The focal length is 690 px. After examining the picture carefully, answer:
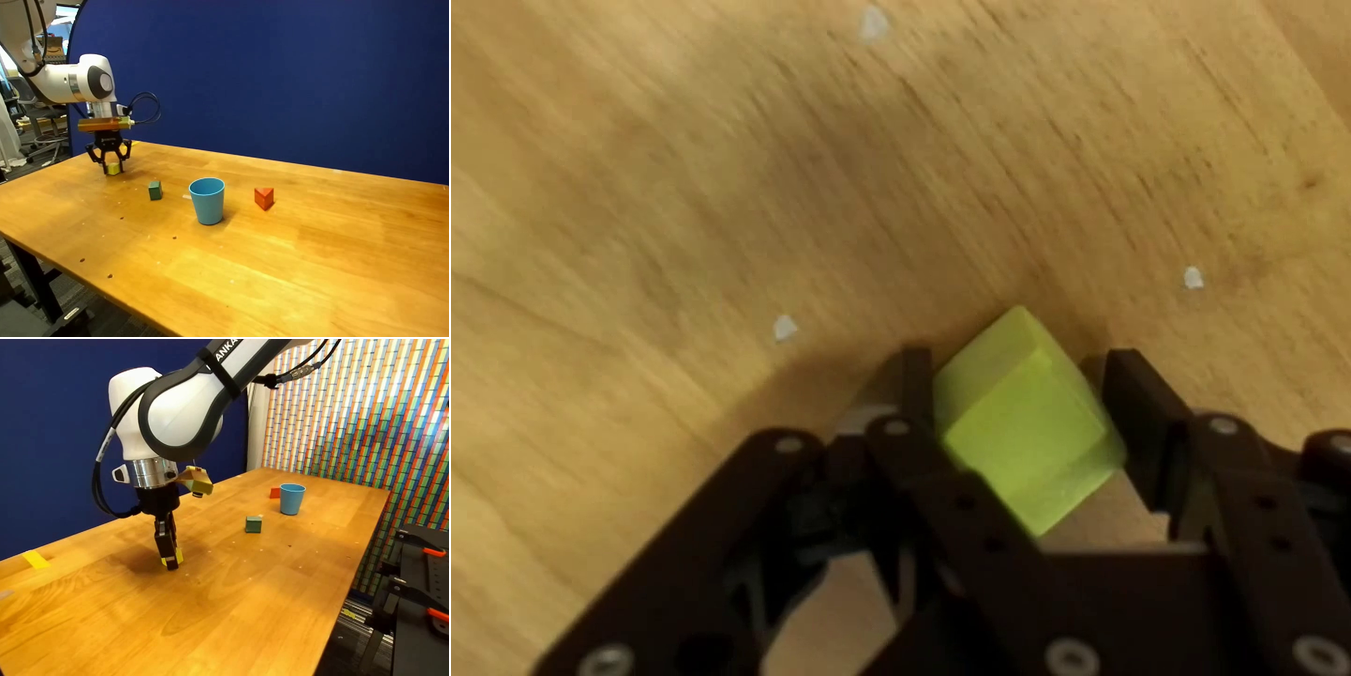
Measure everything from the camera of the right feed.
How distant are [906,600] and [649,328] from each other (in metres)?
0.094

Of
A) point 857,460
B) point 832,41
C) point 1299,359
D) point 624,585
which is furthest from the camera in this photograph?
point 1299,359

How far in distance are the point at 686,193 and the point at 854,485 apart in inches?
3.24

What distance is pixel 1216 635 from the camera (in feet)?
0.269

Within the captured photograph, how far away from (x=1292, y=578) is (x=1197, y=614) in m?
0.012

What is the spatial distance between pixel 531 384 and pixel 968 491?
121 mm

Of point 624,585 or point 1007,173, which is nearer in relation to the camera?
point 624,585

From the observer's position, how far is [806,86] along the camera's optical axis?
0.504 ft

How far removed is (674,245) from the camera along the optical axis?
0.160 metres

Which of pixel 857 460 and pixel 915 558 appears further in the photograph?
pixel 857 460

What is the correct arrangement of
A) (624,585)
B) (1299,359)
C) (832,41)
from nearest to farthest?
(624,585) < (832,41) < (1299,359)

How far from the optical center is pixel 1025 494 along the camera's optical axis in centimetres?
14.7

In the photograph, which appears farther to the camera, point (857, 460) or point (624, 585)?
point (857, 460)

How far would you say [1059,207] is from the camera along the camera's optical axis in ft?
0.534

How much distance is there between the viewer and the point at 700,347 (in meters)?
0.167

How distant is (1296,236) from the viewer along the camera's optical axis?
0.168 m

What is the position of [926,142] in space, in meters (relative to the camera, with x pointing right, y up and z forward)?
(0.006, 0.045, 0.158)

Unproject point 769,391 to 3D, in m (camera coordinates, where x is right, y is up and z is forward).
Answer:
(-0.033, -0.013, 0.170)

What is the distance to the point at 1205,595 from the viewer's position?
3.49 inches

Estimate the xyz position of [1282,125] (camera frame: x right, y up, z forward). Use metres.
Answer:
(0.090, 0.050, 0.161)

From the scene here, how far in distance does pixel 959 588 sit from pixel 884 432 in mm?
44

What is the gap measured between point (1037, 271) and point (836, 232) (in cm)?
4.9

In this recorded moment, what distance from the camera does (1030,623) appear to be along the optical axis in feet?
0.239
